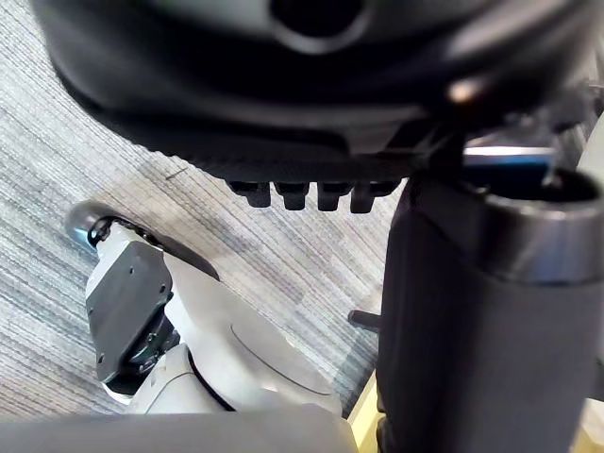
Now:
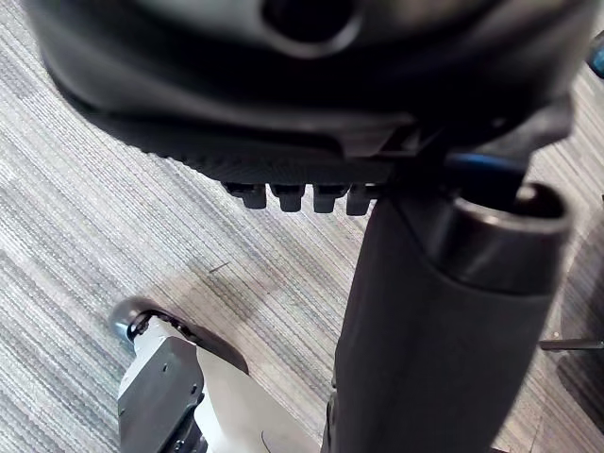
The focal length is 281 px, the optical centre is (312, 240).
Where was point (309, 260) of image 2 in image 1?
hidden
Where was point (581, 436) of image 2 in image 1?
hidden
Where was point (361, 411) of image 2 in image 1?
moved
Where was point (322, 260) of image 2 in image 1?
hidden
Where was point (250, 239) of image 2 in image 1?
hidden
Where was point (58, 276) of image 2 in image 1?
out of view
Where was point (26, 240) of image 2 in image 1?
out of view
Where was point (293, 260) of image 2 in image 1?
hidden
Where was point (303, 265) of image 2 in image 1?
hidden
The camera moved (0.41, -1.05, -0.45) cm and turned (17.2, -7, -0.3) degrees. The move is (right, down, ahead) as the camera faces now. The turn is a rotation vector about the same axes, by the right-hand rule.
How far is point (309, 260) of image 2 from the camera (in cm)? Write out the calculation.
Match in image 1: hidden, so can't triangulate
Estimated depth: about 48.6 cm
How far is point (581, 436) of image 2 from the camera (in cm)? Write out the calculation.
Match in image 1: hidden, so can't triangulate
Estimated depth: about 58.1 cm
